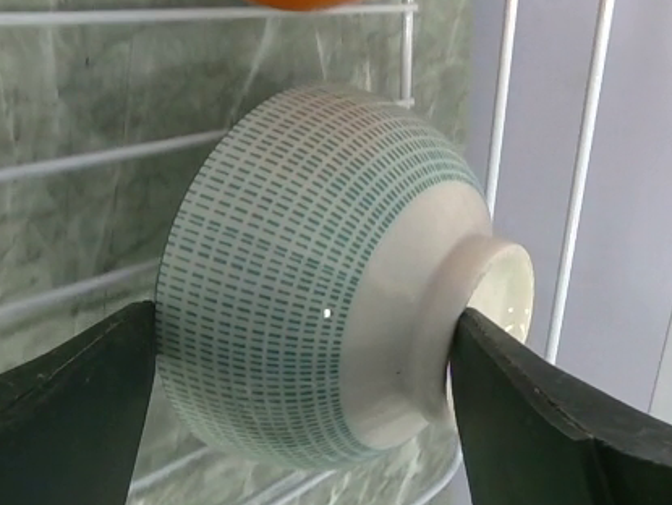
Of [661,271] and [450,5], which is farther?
[661,271]

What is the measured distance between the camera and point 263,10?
18.4 centimetres

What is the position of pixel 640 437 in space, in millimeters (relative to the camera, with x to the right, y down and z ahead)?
(36, 22, 76)

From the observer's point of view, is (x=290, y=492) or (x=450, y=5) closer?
(x=450, y=5)

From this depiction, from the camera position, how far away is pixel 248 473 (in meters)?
0.243

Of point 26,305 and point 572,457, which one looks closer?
point 572,457

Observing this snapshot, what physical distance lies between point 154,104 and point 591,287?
208mm

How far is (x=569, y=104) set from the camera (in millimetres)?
265

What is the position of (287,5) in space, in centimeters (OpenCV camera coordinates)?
(-1.2, -6.1, 15.7)

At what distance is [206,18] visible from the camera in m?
0.173

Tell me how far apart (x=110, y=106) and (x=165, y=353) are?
0.067 m

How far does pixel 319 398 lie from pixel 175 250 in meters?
0.044

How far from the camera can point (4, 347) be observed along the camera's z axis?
0.536 ft

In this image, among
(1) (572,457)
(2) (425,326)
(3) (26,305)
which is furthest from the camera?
(3) (26,305)

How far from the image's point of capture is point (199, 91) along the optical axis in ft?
0.588

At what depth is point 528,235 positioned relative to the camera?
30.1 centimetres

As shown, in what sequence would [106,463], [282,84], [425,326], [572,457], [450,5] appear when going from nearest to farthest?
[572,457]
[106,463]
[425,326]
[282,84]
[450,5]

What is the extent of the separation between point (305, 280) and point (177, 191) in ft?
0.232

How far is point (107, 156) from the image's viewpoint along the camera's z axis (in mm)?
166

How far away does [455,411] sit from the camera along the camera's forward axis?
0.467 feet

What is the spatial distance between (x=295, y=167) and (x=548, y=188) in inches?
7.14

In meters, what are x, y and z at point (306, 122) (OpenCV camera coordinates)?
(-0.007, -0.030, 0.144)

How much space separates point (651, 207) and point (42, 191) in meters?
0.222
